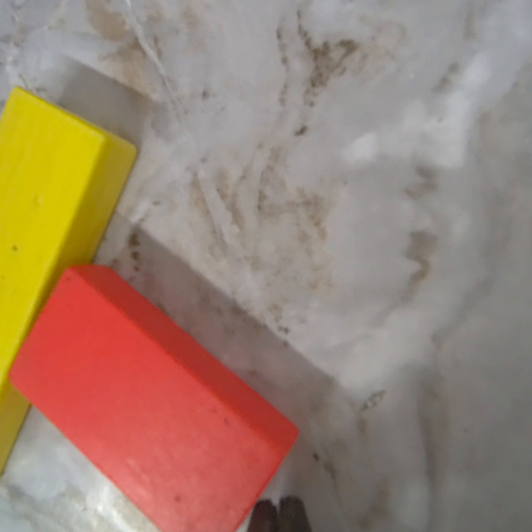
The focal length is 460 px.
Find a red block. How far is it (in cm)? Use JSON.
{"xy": [181, 433], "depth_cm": 9.2}
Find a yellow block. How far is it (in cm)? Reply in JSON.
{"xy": [53, 174], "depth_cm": 10.4}
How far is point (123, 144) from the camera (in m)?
0.108
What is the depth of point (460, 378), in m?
0.095
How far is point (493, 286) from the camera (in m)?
0.094
